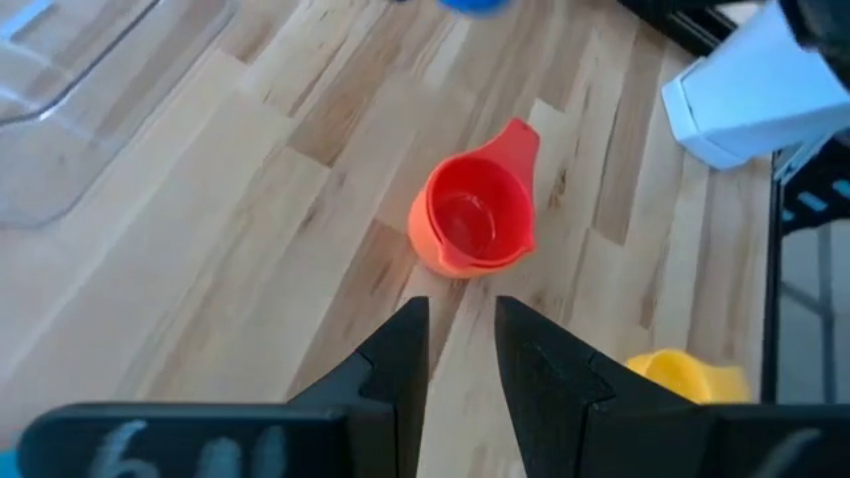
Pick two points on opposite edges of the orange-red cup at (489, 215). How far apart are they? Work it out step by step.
Physical size: about 8.4 cm
Edges: (454, 156), (517, 260)
Size in the image = sqrt((517 - 454)^2 + (260 - 156)^2) = 122 px
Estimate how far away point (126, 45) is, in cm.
29.8
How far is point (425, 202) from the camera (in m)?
0.28
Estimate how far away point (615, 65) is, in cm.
47.7
